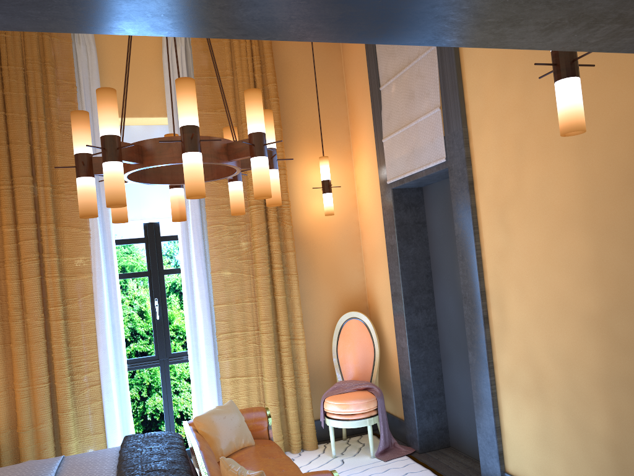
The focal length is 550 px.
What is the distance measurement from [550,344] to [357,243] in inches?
98.9

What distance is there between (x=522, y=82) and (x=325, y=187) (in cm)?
222

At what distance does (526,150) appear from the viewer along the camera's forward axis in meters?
3.01

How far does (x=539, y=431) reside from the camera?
3.11 m

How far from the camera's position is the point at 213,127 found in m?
4.73

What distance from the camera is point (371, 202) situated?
196 inches

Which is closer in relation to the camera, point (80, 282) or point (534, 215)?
point (534, 215)

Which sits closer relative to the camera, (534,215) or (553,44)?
(553,44)

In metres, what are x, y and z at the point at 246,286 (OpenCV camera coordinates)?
(-0.61, 0.32, 4.75)

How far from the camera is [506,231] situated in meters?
3.23

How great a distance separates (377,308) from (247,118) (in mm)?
2793

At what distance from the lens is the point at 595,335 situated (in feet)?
8.74

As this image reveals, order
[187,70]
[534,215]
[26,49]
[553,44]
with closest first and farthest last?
[553,44] → [534,215] → [26,49] → [187,70]

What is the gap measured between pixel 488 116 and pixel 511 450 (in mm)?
2041

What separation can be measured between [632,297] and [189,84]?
7.16 feet

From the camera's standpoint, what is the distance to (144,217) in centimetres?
486

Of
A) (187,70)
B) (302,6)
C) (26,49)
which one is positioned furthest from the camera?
(187,70)

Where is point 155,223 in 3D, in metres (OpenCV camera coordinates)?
(-1.44, -0.23, 4.92)

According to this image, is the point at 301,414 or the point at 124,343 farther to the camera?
the point at 301,414

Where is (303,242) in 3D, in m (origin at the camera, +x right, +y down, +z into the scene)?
(-0.12, -0.06, 5.08)

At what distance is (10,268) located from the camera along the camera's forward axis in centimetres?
411

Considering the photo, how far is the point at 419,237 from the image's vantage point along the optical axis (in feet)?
14.9

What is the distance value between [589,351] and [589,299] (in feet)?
0.85
